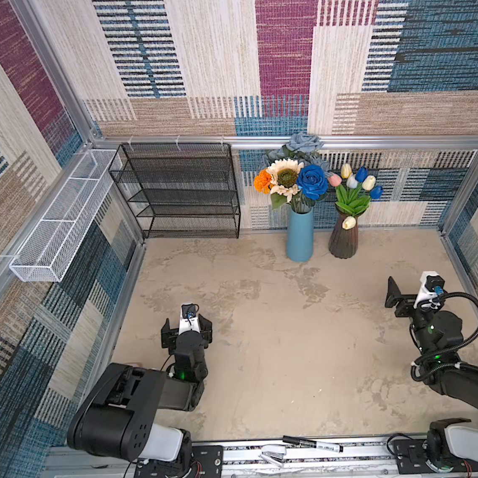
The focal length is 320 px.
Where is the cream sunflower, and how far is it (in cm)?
(285, 177), 78.0 cm
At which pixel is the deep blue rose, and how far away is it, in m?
(314, 180), 0.706 m
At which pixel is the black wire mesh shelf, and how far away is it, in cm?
(181, 191), 113.0 cm
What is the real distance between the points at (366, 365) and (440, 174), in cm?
70.7
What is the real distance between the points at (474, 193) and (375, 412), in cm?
80.9
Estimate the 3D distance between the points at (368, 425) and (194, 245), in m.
0.82
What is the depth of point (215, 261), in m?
1.15
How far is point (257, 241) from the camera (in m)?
1.22
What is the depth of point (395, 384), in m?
0.87
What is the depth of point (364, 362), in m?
0.91
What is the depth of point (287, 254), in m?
1.16
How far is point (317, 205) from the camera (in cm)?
120.8
